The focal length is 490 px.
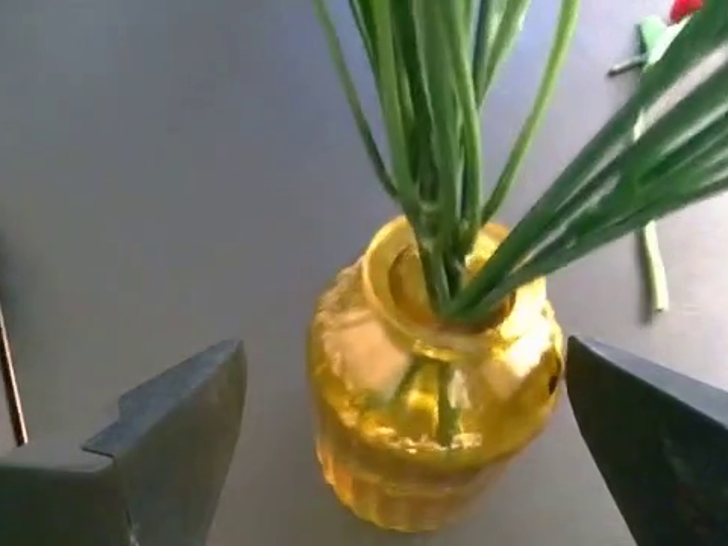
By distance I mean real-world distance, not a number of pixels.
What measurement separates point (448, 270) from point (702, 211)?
0.214m

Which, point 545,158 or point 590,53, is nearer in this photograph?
point 545,158

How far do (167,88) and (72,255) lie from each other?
0.130 m

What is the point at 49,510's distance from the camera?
1.87 inches

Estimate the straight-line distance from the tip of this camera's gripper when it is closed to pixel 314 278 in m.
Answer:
0.107

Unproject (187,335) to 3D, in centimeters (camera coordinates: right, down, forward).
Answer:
(-6.9, 2.4, 19.2)

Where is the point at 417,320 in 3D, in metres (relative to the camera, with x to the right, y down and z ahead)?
(0.011, 0.009, 0.097)

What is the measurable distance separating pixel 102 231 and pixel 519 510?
0.673ft

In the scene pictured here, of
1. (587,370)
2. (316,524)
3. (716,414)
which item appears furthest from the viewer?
(316,524)

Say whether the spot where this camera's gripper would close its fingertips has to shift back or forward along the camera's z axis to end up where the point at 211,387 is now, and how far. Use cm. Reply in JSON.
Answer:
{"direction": "back", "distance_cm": 2.5}

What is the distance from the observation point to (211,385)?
0.084m

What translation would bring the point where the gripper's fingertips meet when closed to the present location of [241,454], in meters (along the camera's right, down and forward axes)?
(-0.052, 0.043, 0.056)

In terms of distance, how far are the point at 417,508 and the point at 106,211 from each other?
193 mm

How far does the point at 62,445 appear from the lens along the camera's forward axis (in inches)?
2.40

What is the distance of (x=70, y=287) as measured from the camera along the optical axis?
0.673 ft

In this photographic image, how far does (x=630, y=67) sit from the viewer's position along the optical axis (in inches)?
12.60

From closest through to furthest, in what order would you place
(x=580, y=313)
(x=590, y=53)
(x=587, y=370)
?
(x=587, y=370) < (x=580, y=313) < (x=590, y=53)

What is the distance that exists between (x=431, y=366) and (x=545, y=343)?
2.5cm

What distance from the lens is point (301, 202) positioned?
238mm

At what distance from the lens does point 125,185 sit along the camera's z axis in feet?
0.795

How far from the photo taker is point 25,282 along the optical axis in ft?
0.674

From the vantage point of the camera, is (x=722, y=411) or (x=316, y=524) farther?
(x=316, y=524)

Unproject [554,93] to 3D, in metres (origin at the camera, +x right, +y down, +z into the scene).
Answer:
(0.117, -0.110, 0.299)

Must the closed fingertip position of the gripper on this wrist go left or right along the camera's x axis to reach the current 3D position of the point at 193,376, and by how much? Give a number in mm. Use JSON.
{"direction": "left", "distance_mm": 40}

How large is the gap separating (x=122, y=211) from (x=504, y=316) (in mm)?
201

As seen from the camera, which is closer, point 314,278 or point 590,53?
point 314,278

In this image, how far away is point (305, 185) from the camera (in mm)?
245
